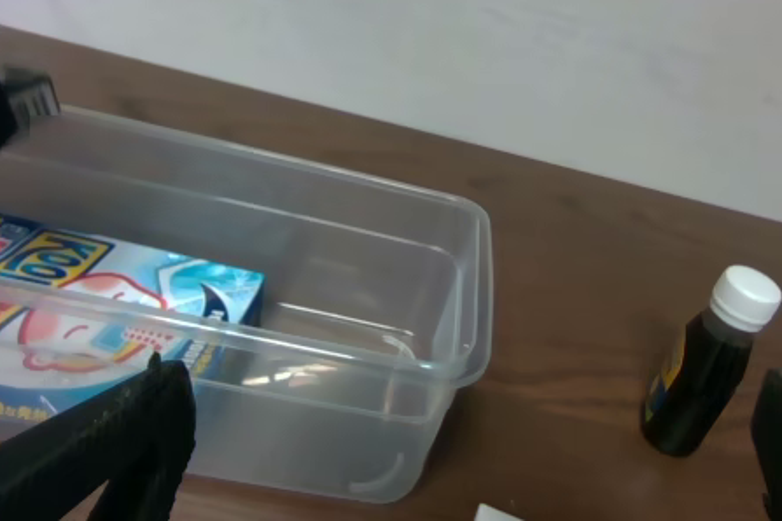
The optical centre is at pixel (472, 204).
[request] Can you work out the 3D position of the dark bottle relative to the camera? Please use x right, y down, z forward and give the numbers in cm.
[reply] (11.8, 9.2, 29.6)
